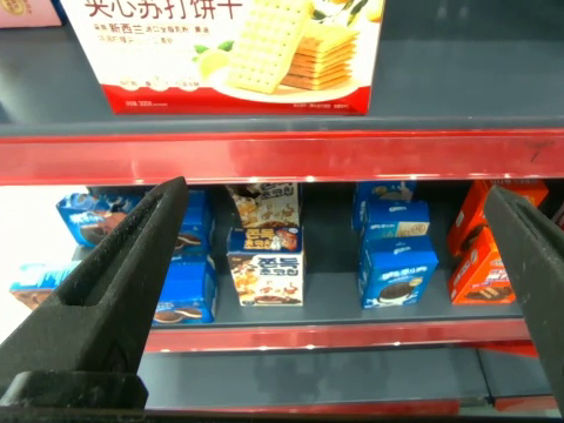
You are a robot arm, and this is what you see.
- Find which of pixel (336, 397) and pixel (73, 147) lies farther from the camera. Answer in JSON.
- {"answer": "pixel (336, 397)"}
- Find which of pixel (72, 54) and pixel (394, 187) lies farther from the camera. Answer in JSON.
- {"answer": "pixel (394, 187)"}
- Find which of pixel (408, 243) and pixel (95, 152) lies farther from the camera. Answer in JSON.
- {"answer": "pixel (408, 243)"}
